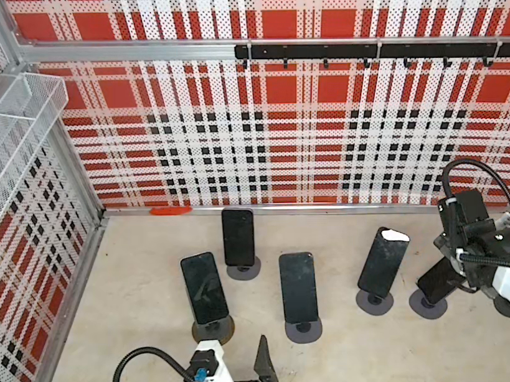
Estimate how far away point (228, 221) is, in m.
1.007
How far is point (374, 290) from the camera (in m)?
0.984
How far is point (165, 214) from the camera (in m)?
1.252
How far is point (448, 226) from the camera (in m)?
0.688
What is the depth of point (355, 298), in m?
1.058
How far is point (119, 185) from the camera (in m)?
1.218
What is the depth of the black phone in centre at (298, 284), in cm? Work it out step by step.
Opposite edges: (295, 251), (301, 317)
Real span: about 13.7 cm
Apparent span = sqrt((301 - 295)^2 + (317 - 251)^2) = 66 px
Focal length: about 460 px
Distance from the camera = focal length * real span / apparent span = 460 * 13.7 / 66 = 95.5 cm
